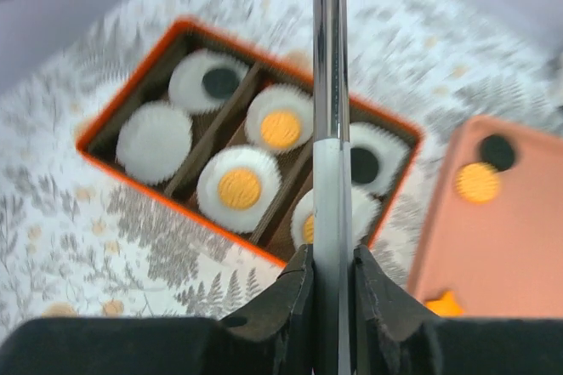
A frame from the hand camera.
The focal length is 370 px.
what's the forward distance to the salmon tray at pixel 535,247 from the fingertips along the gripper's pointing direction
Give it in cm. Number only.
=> 14.9
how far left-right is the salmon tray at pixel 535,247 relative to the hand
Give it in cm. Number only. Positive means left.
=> -22.3
